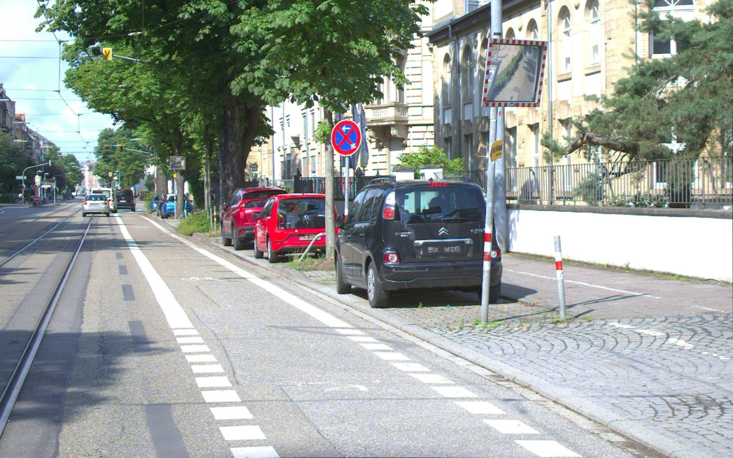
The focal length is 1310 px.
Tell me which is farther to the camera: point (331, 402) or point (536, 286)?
point (536, 286)

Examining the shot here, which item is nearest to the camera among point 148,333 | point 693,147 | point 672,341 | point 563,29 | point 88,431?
point 88,431

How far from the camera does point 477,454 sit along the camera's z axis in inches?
320

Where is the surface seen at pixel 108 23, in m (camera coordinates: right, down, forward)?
(-8.79, -6.88, 45.07)

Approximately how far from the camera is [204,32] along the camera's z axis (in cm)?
4145

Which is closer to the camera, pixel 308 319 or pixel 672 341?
pixel 672 341

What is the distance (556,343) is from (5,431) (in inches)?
263

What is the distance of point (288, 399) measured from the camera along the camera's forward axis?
9.88 metres

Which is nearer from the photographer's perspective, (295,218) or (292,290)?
(292,290)

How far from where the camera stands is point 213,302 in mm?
18629

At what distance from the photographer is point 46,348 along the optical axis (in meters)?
12.9

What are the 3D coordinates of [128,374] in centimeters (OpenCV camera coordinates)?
(-198, 126, 1100)

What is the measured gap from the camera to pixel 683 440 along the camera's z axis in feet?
28.4

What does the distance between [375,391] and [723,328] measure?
5.37 metres

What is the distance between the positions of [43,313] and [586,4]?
27301 millimetres

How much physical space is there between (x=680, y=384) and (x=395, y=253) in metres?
6.23

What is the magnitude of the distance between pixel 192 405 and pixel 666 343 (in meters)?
5.49

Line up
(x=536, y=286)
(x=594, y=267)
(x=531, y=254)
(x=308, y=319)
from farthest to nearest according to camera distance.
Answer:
(x=531, y=254) > (x=594, y=267) > (x=536, y=286) > (x=308, y=319)

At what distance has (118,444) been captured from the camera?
8.09 metres

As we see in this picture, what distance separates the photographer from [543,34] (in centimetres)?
4496

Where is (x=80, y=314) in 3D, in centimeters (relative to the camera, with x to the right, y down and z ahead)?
(-357, 113, 1647)

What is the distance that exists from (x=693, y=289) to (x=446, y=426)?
10.5 m

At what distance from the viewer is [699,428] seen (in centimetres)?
910
